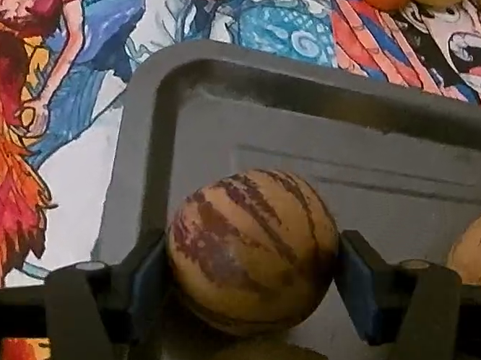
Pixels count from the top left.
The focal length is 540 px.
Question: What gripper opening do I need for the striped tan melon-like fruit?
Answer: 1.9 in

Question: What's the distance from my viewpoint to the striped tan melon-like fruit?
Answer: 5.4 in

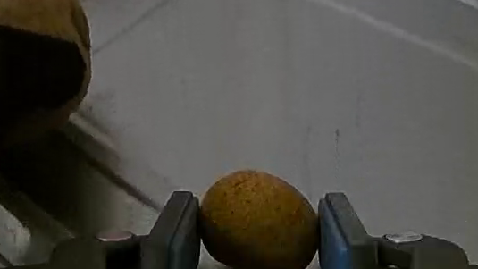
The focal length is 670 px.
Question: What gripper opening do I need for the small brown fruit?
Answer: 1.1 in

Question: What's the distance from my viewpoint to the small brown fruit?
Answer: 5.4 in

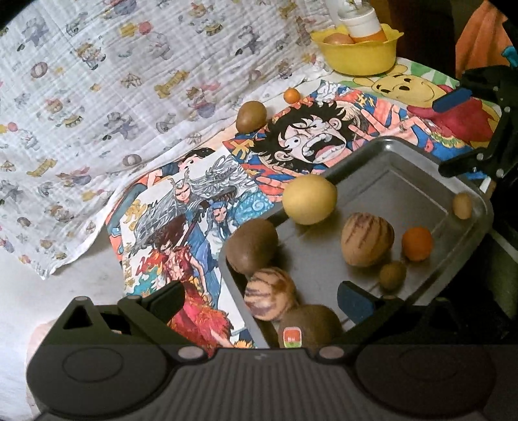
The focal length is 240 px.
Question: What's the distance from my viewpoint to the yellow bowl?
Answer: 14.9 in

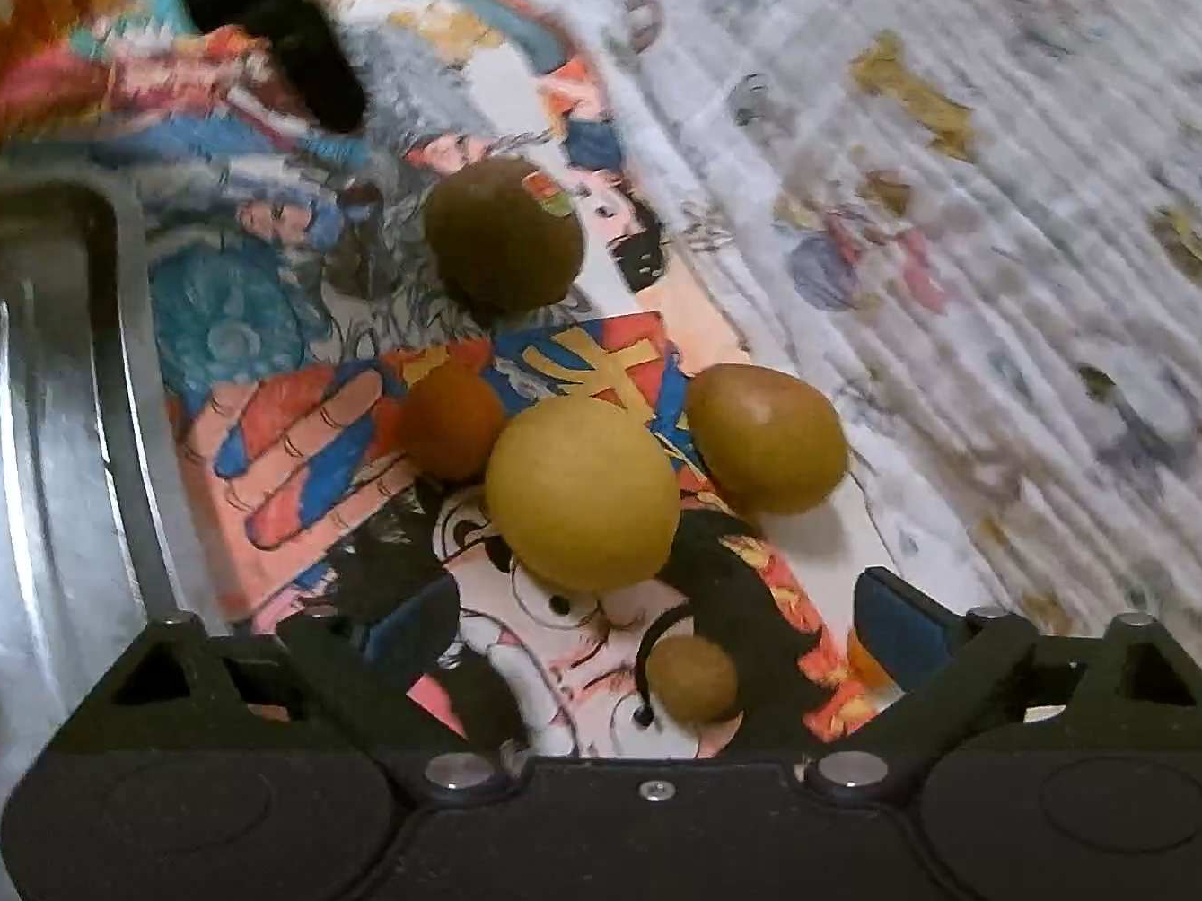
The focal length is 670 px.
Question: What's the distance from my viewpoint to the stickered kiwi?
Answer: 9.1 in

